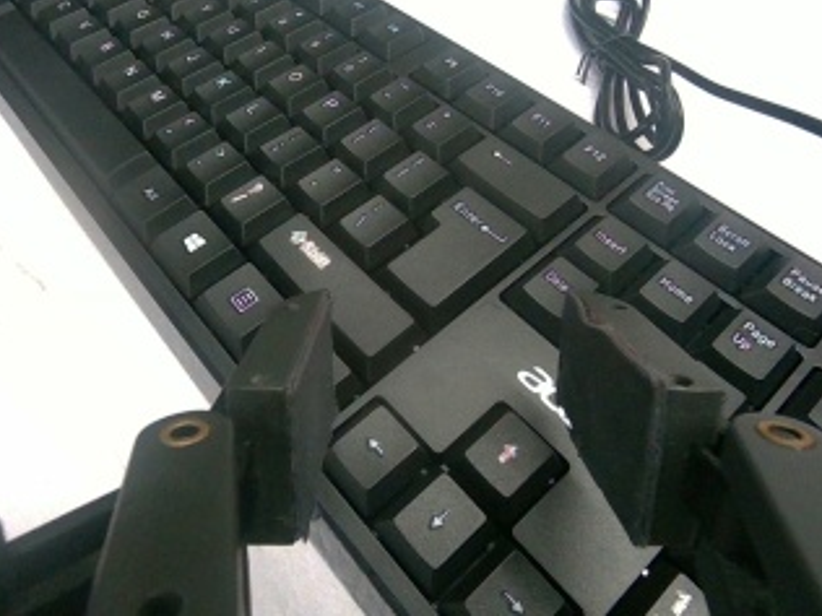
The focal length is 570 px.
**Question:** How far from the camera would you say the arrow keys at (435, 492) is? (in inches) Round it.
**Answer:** Seen from the camera, the arrow keys at (435, 492) lies at a depth of 4 inches.

